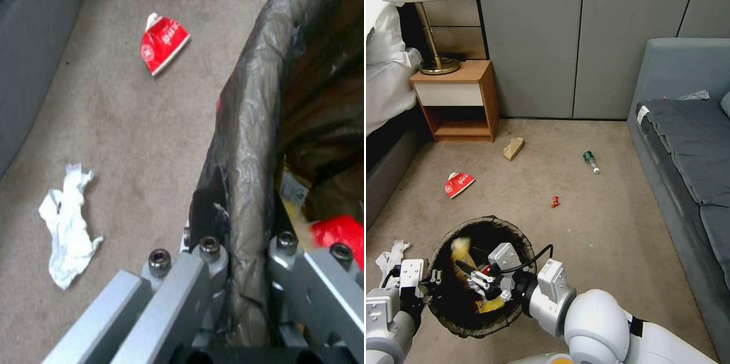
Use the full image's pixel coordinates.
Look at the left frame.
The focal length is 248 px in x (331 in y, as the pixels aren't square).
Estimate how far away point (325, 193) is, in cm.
32.3
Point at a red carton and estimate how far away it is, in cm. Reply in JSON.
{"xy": [163, 42], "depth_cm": 72.3}
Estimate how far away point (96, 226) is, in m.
0.54
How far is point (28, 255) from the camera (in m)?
0.53
